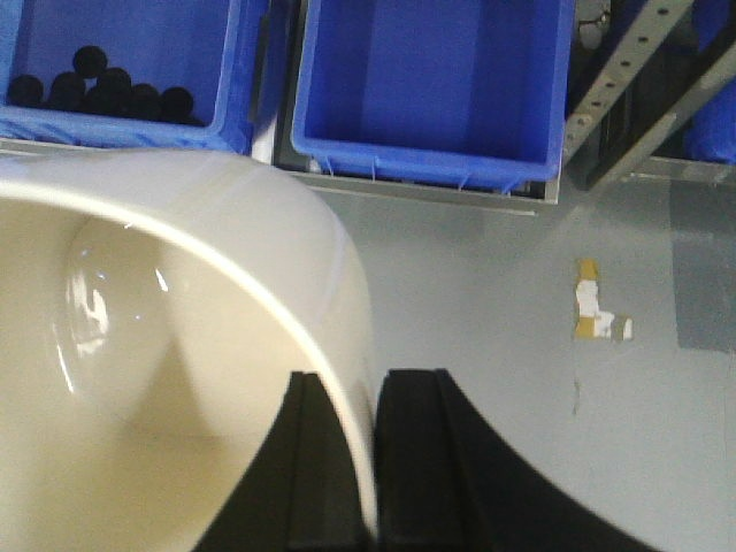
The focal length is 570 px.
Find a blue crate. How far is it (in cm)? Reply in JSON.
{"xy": [430, 91], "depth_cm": 94.9}
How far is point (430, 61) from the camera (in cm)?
95.2
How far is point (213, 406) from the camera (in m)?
0.17
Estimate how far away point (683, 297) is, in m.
1.09
